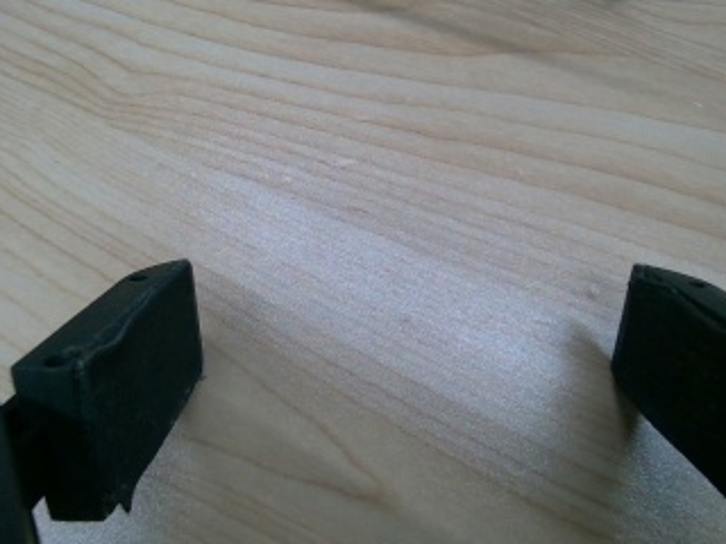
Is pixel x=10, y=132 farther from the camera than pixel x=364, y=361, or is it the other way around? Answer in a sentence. The farther one is pixel x=10, y=132.
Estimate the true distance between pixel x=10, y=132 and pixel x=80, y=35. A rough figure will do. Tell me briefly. Straight line: 4cm.
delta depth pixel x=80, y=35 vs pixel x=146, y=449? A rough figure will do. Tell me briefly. Around 7cm deeper.
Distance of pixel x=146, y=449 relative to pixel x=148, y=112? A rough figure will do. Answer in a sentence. That's roughly 9cm.
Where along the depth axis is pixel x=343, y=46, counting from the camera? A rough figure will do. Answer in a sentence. I'd say 14cm.
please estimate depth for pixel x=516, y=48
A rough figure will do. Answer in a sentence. It's about 14cm away.
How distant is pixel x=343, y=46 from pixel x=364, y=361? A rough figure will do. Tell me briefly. roughly 9cm
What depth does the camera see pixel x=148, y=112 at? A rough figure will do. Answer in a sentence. The depth is 13cm.
